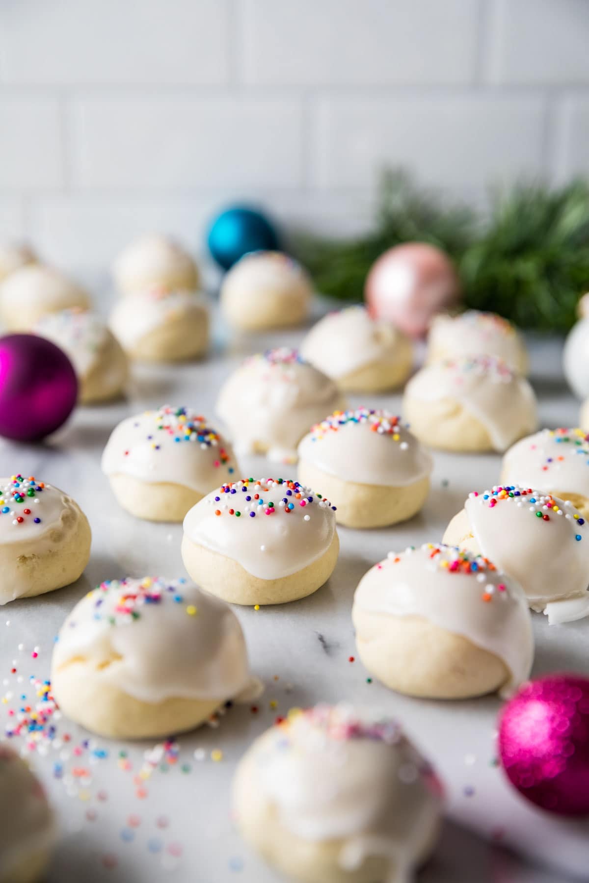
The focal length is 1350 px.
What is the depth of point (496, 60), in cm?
62.7
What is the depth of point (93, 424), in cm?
50.3
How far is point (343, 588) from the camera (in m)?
0.40
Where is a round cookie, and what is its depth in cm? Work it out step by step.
Pixel: (148, 658)
Opposite edges: (51, 672), (244, 645)
Apparent size = √((244 − 51)² + (672 − 645)²) = 195 px
Actual size ≈ 4.8 cm
Distance = focal length × actual size / apparent size = 1350 × 4.8 / 195 = 33.2 cm
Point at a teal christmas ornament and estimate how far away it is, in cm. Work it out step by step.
Pixel: (240, 235)
Opposite edges: (207, 245), (273, 225)
Apparent size = √((273 − 207)² + (245 − 225)²) = 69 px
Actual size ≈ 3.3 cm
Distance = focal length × actual size / apparent size = 1350 × 3.3 / 69 = 64.6 cm
